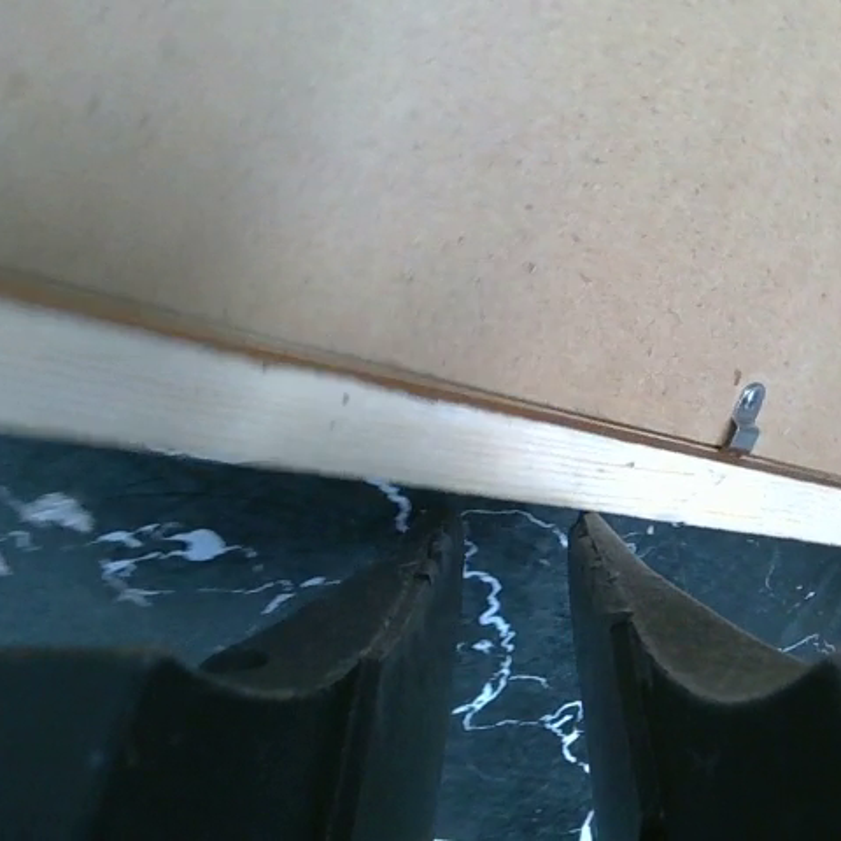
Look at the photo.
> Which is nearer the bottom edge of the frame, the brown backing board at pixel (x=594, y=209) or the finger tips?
the finger tips
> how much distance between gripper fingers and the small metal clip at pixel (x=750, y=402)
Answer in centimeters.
~7.0 centimeters
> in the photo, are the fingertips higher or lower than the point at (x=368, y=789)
higher
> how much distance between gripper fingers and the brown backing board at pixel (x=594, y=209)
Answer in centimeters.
~6.0 centimeters
